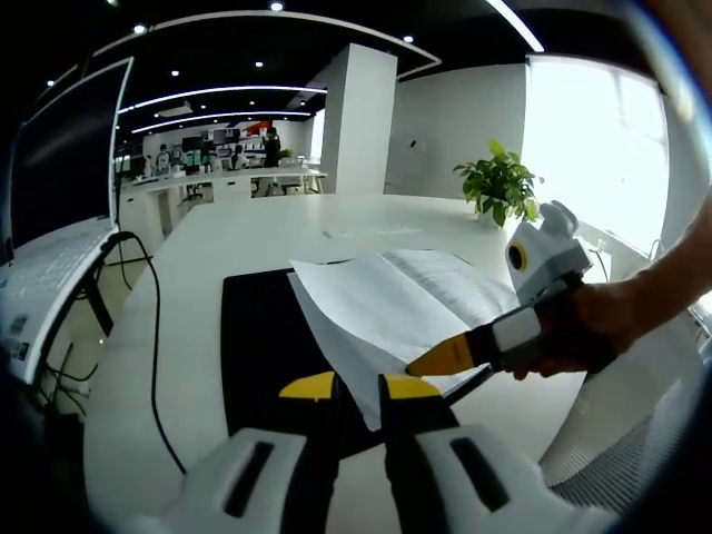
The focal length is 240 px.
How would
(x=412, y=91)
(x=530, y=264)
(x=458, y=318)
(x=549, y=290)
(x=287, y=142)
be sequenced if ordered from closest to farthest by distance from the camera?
(x=549, y=290), (x=530, y=264), (x=458, y=318), (x=412, y=91), (x=287, y=142)

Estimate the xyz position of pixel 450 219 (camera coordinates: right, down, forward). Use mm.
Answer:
(372, -190, 893)

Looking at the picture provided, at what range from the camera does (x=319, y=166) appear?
311.0cm

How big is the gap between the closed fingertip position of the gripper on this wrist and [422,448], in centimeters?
6.4

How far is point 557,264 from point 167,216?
347.4 centimetres

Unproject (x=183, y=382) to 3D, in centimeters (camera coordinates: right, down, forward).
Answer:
(-18.1, 11.9, 16.9)

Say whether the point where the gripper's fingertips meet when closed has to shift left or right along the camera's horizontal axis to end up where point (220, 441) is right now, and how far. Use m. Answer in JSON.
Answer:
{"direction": "left", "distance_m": 0.119}

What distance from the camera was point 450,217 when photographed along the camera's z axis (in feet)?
3.043

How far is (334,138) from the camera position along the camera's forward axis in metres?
2.669

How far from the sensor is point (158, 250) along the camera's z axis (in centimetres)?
42.4

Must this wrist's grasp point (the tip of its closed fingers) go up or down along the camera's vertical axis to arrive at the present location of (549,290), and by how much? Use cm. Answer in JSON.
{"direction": "up", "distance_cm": 4.1}

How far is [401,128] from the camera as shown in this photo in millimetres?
3446

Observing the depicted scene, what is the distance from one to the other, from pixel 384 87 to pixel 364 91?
31.8 cm

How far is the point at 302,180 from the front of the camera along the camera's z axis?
376.1cm

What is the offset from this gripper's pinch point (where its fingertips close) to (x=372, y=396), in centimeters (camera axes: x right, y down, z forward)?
(0.9, 6.2, 7.7)

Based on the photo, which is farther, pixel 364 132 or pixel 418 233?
pixel 364 132

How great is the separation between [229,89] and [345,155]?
345.0cm

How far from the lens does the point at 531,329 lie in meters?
0.119

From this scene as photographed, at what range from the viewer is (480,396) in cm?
19.2

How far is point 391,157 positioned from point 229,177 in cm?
272.1

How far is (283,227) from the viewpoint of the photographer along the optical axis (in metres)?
0.607

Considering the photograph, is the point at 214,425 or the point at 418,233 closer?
the point at 214,425

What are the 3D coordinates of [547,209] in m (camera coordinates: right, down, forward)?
(0.159, -0.048, 0.145)

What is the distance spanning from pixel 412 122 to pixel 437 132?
606 mm

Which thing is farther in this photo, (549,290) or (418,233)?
(418,233)

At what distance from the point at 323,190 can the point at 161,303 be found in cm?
306.1

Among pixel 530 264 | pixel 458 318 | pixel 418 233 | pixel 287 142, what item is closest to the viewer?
pixel 530 264
